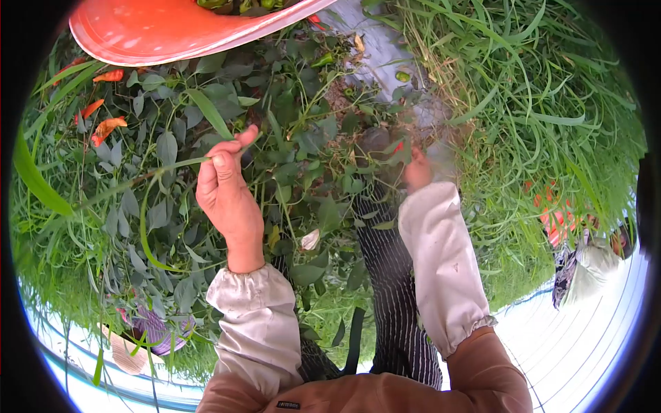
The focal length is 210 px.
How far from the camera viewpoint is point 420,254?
32.2 centimetres

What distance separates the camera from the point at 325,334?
3.476 feet

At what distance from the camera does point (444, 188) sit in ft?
1.196

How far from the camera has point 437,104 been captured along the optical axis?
467 millimetres

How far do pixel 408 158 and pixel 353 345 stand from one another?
0.403m

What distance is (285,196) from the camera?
0.417m

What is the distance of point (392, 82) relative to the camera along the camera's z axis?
17.06 inches

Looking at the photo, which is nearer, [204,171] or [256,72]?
[204,171]

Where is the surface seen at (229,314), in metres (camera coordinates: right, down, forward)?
(-0.130, 0.135, 0.221)

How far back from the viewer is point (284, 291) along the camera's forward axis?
275 millimetres

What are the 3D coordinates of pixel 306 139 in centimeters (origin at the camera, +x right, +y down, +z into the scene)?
(-4.0, -10.7, 31.7)

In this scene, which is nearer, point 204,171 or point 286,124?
point 204,171

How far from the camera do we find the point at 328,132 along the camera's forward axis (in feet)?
1.052

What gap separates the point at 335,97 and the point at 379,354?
1.981ft

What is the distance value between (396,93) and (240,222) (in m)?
0.404

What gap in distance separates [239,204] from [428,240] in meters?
0.285

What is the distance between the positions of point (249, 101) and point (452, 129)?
0.559 m

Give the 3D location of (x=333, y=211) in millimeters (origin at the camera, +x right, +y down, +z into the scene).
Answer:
(3, 7, 367)

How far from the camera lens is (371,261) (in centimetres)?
49.0

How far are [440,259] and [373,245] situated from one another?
0.716 ft
